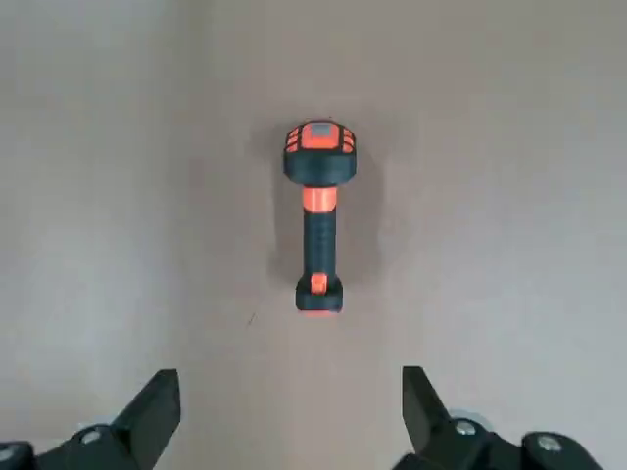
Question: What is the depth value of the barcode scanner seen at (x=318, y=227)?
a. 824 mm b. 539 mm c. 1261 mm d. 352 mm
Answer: d

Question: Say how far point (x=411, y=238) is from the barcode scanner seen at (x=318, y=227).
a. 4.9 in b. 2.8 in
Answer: a

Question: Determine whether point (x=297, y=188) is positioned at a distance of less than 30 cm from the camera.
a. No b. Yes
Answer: a

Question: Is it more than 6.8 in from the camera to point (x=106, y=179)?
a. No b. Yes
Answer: b

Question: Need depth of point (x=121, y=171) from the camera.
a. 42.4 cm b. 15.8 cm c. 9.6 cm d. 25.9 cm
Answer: a

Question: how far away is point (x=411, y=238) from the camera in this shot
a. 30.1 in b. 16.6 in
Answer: b

